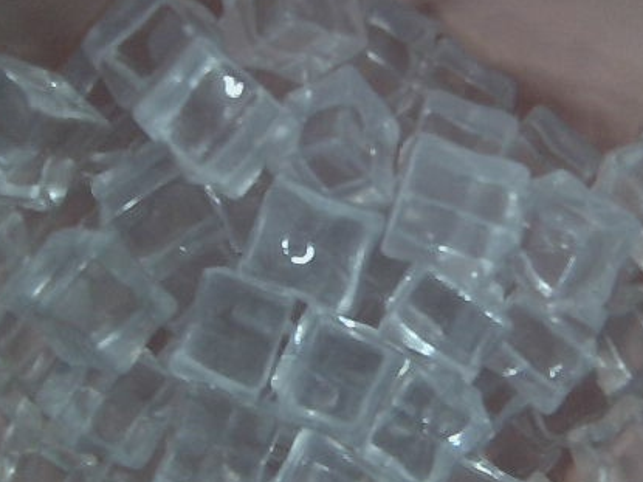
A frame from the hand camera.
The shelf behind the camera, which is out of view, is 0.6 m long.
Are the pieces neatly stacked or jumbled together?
They are jumbled together in a loose heap.

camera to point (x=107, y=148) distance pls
Point (x=107, y=148) lies at roughly 0.150 m from the camera.

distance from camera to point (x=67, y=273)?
The estimated depth of point (x=67, y=273) from the camera is 0.151 m.

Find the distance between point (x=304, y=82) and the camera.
Point (x=304, y=82) lies at roughly 0.149 m from the camera.

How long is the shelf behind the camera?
The shelf is 0.6 m long.

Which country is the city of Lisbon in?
Lisbon is in Portugal.

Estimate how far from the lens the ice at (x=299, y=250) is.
The ice at (x=299, y=250) sits 0.149 m from the camera.

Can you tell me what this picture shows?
It shows a close-up of a pile of clear, cube-shaped pieces that look like ice cubes, with a blurry pinkish surface behind them.

